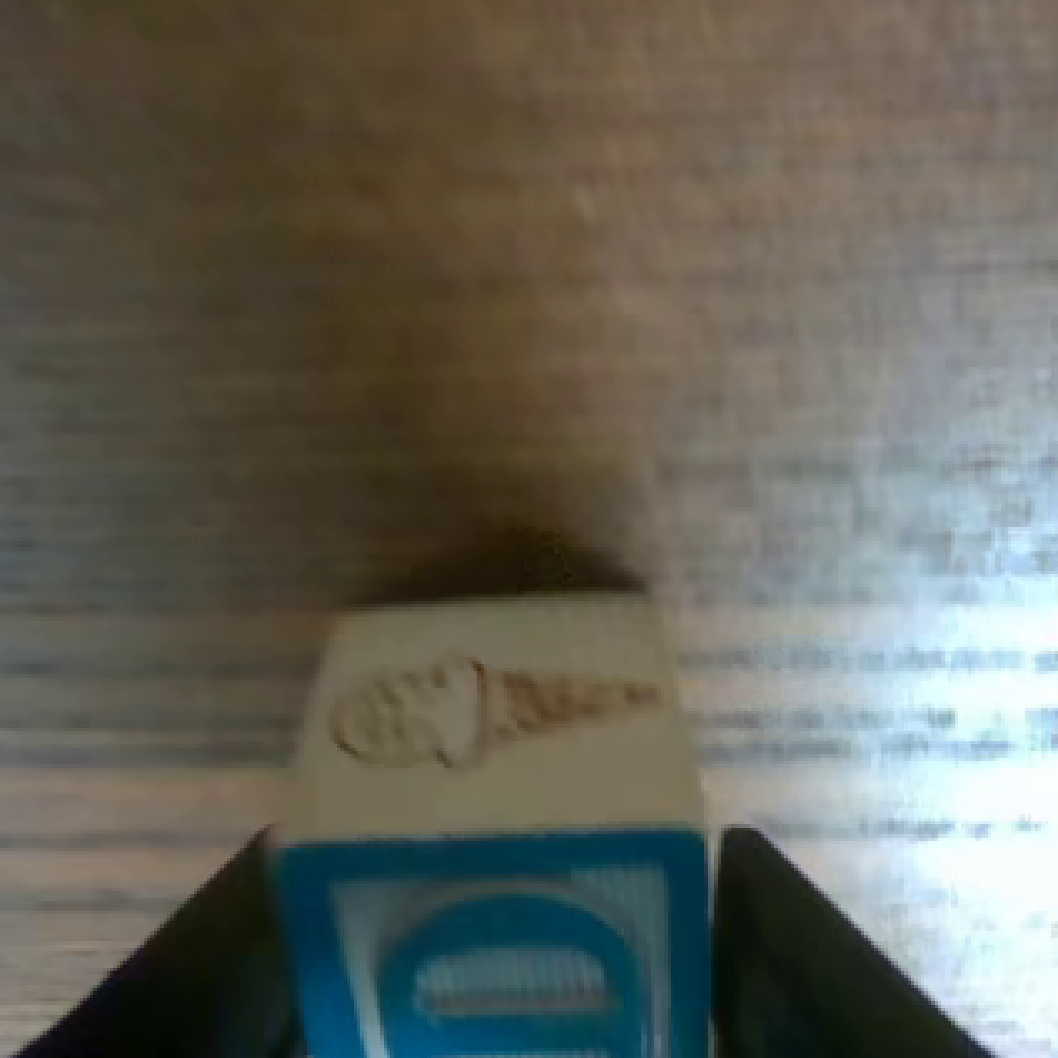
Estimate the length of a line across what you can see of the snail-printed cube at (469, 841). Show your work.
Actual size ≈ 2.9 cm
Endpoints: (275, 841), (702, 841)
Size in the image = 702 - 275 = 427 px
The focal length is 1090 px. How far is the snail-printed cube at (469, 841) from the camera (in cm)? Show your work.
Distance from the camera = focal length · actual size / size in the image = 1090 · 2.9 / 427 = 7.4 cm
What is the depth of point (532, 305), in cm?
8.7
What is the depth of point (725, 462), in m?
0.093
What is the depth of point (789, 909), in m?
0.075
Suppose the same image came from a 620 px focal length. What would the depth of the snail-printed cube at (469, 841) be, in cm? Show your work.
Distance from the camera = focal length · actual size / size in the image = 620 · 2.9 / 427 = 4.2 cm
